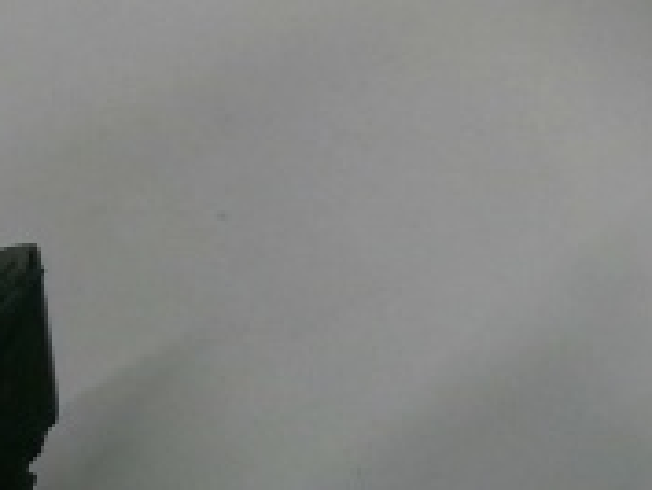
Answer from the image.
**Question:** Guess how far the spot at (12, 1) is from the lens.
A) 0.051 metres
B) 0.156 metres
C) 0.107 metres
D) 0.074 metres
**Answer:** B)

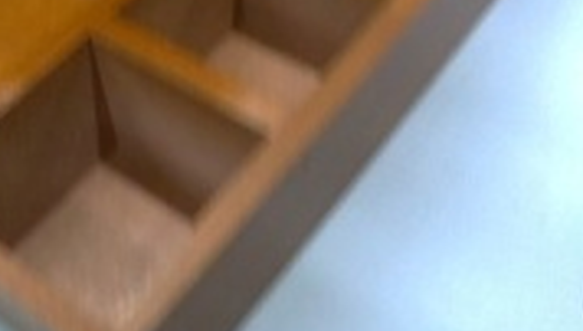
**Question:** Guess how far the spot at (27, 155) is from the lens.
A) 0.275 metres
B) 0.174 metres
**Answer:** B)

